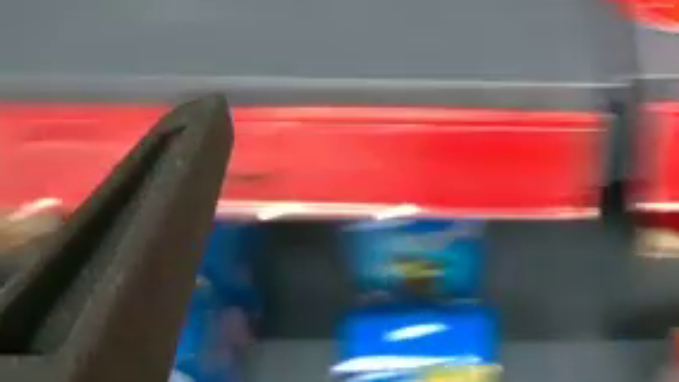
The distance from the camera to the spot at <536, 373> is 0.620 m.
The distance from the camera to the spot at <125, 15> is 0.308 m.
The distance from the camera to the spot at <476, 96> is 0.264 m.
